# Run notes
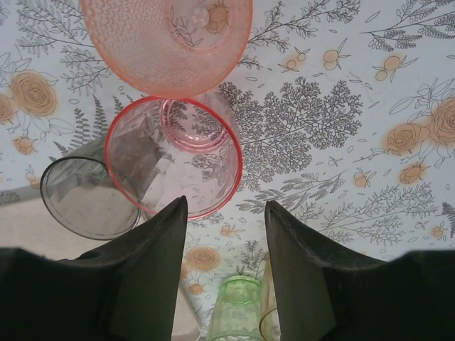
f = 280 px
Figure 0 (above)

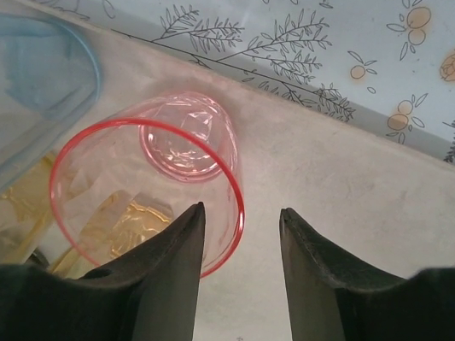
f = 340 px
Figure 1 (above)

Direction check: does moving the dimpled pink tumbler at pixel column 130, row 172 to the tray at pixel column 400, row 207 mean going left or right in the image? Right.
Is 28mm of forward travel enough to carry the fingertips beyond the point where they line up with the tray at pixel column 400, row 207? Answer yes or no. No.
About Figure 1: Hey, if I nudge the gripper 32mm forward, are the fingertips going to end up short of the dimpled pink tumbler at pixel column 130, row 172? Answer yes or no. Yes.
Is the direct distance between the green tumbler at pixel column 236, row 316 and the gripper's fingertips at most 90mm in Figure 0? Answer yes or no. No.
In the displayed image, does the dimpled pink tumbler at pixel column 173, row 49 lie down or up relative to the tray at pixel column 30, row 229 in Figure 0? Up.
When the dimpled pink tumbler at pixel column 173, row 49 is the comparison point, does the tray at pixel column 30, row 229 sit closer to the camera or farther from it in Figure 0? Farther.
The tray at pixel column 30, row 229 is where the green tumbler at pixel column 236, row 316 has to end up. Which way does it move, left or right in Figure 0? Left.
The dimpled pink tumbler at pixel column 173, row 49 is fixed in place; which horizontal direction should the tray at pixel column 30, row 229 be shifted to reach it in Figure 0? Right.
